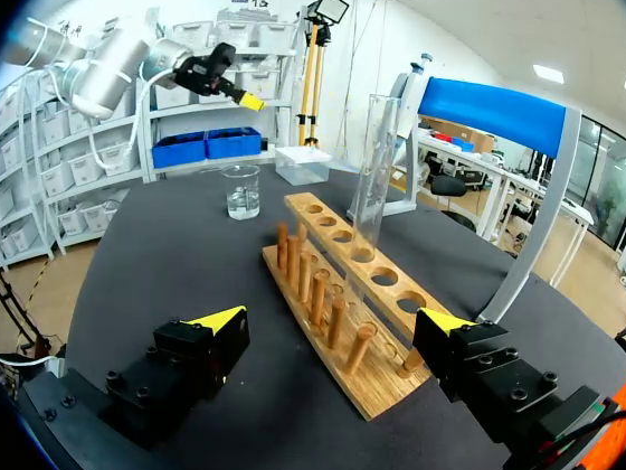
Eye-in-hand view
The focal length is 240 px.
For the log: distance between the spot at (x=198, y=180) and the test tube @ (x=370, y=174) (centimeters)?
55.4 cm
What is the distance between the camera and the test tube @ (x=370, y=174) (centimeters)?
15.0 cm
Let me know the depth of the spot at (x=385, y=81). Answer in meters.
2.386 m
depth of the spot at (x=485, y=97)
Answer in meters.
0.196 m
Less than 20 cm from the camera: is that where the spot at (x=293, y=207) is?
No
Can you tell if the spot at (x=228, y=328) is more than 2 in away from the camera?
Yes
